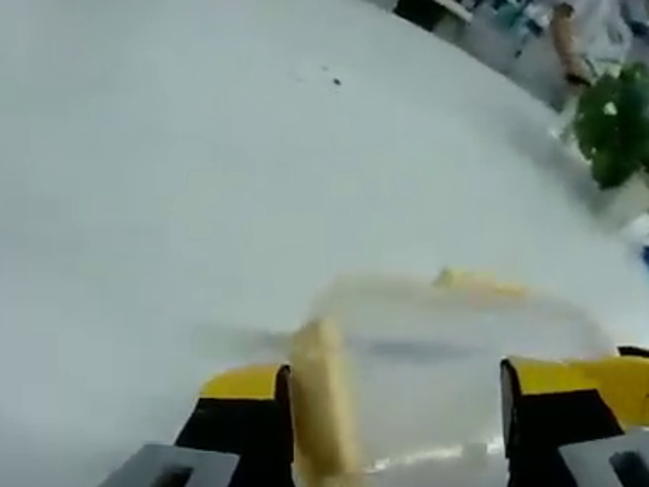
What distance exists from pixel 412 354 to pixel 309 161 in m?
0.16

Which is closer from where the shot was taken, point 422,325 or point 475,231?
point 422,325

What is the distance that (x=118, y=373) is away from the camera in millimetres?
135

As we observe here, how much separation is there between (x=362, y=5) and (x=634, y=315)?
0.86 m

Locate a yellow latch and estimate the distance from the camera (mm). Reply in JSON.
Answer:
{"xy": [321, 410], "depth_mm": 98}

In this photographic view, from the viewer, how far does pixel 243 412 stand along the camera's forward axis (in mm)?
85

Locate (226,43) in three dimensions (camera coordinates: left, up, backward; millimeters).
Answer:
(117, 210, -344)

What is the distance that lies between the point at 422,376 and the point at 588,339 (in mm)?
218

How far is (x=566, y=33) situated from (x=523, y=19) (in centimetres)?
284.7

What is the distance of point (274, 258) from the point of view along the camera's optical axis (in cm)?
21.1

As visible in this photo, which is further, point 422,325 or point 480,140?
point 480,140

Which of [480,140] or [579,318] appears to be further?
[480,140]

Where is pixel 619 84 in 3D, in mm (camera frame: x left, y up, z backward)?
(-525, 279, -446)

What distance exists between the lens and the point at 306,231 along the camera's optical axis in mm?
233

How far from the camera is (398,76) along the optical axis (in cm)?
49.8

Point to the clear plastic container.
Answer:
(429, 419)

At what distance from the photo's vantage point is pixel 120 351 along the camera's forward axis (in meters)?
0.14

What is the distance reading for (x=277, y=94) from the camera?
320 mm

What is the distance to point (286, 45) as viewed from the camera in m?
0.40
